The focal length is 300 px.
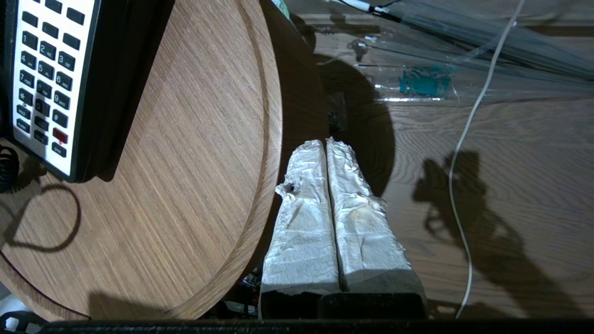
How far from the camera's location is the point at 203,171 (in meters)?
0.238

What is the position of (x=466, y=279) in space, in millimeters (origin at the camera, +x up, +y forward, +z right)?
(-287, 756, 434)

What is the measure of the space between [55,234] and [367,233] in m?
0.341

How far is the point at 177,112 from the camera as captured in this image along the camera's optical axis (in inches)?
9.47

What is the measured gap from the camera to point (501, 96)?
0.639m

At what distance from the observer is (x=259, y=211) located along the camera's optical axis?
0.716 feet

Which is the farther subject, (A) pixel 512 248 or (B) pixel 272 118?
(A) pixel 512 248

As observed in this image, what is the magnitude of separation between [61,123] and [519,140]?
82.8 centimetres

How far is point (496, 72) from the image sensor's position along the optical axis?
569 mm

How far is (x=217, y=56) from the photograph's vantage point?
223 millimetres

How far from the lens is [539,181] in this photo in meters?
0.676

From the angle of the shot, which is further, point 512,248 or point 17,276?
point 512,248

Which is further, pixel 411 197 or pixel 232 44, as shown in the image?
pixel 411 197

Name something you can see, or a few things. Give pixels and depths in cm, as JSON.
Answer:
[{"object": "dark wooden floor", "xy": [510, 185], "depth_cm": 69.4}]

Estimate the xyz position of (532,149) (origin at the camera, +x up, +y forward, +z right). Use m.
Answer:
(0.043, 0.671, 0.538)

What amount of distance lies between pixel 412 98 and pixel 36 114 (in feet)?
2.164

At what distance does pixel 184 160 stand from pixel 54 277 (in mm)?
207

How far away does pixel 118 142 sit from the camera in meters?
0.262
